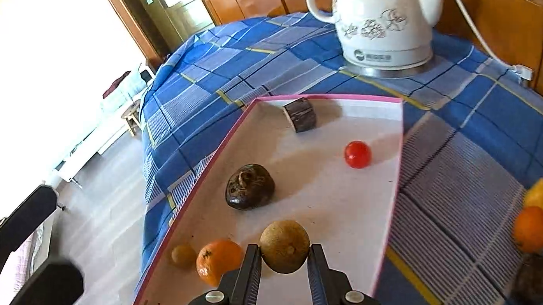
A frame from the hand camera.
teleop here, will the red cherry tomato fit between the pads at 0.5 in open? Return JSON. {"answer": false}
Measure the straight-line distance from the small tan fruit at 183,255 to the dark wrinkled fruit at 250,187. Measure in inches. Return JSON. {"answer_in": 3.6}
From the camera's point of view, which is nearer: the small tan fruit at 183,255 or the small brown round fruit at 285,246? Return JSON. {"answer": "small brown round fruit"}
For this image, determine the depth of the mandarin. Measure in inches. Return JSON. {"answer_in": 6.7}
